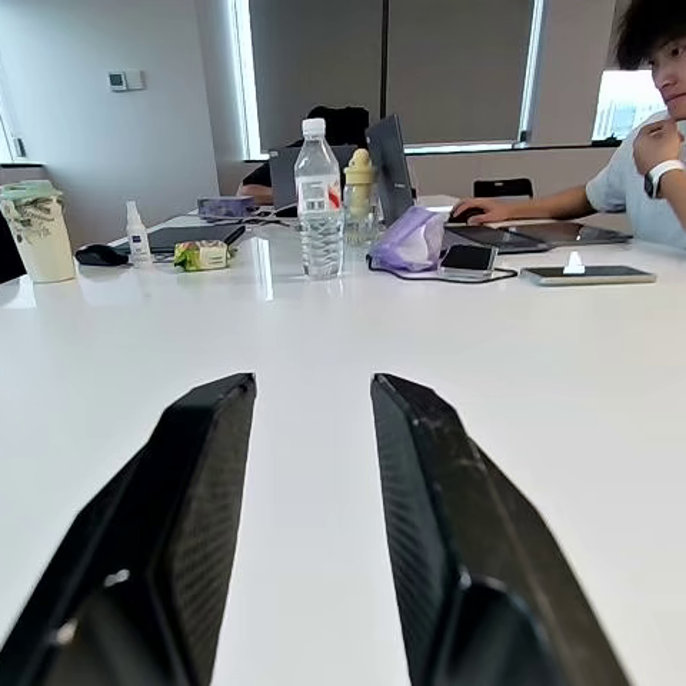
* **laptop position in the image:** <388, 159>
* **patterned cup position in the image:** <39, 227>
